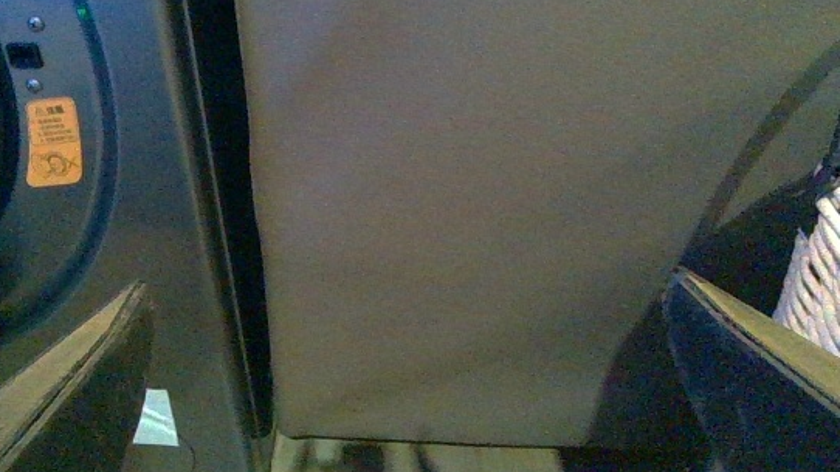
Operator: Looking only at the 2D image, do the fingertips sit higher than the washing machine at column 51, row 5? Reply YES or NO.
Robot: NO.
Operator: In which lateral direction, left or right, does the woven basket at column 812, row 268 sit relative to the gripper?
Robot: The answer is right.
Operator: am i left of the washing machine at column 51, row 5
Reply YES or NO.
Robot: NO
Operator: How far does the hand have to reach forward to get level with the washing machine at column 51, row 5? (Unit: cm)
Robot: The washing machine at column 51, row 5 is 25.0 cm ahead.
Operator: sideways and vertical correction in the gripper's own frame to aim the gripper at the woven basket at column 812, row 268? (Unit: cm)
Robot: Shift 19.8 cm right and 11.0 cm down.
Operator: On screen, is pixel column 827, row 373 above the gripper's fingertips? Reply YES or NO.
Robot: NO.
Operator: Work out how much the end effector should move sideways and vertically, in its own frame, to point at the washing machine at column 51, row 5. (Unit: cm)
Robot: Go 16.7 cm left and 2.8 cm down.
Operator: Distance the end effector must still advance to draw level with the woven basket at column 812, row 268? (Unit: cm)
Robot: 13.2 cm forward.
